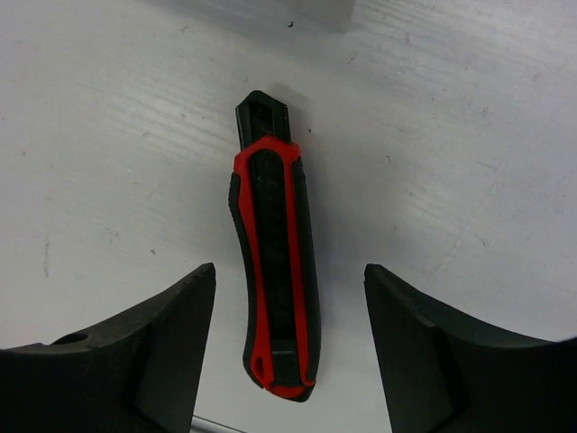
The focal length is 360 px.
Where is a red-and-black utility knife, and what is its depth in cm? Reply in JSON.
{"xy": [267, 198], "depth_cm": 14.3}
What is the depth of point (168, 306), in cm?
9.9
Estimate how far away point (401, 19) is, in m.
0.124
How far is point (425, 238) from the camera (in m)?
0.156
